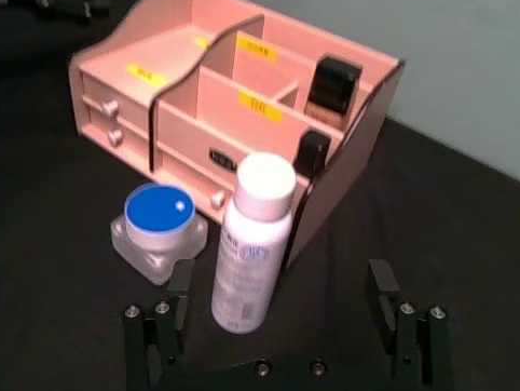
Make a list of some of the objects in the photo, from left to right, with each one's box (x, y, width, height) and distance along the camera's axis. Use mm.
1. clear jar with blue lid: [111, 184, 97, 101]; 317 mm
2. white plastic bottle: [211, 152, 85, 182]; 250 mm

